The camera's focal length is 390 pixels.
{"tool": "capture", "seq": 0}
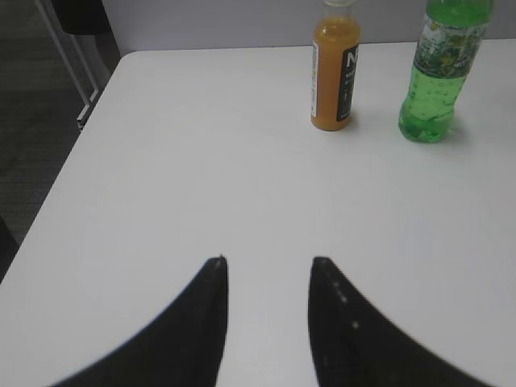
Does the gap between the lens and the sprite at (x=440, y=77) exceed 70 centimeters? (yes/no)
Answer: no
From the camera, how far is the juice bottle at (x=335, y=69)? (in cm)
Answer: 43.8
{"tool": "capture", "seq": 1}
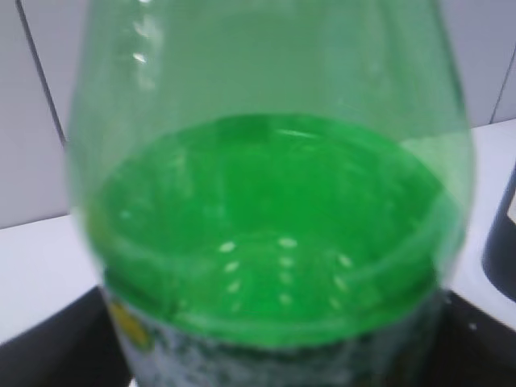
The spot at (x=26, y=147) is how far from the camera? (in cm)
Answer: 26.9
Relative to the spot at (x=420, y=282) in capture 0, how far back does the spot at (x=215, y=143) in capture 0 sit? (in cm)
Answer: 13.2
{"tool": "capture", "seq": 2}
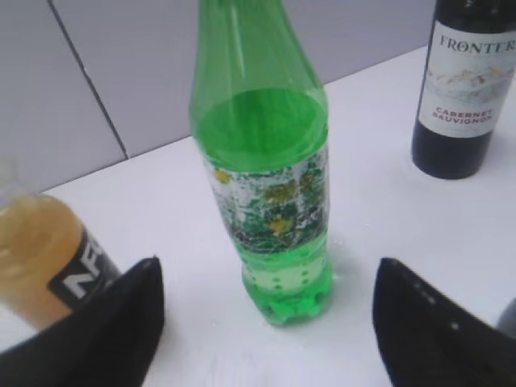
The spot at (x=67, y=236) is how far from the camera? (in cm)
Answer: 19.8
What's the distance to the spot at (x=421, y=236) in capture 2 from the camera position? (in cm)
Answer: 28.7
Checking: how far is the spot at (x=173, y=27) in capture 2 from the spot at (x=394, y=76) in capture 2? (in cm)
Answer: 23.9
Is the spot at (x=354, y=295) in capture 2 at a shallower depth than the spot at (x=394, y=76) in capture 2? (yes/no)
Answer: yes
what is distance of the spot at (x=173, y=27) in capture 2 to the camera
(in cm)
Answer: 35.3
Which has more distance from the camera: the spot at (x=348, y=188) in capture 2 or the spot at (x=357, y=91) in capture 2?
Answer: spot at (x=357, y=91) in capture 2
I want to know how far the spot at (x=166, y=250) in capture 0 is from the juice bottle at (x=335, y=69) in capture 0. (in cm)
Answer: 26.4
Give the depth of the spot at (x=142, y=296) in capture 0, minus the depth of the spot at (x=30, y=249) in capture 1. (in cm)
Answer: 8.8
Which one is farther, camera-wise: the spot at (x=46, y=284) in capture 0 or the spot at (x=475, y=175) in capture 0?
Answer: spot at (x=475, y=175) in capture 0
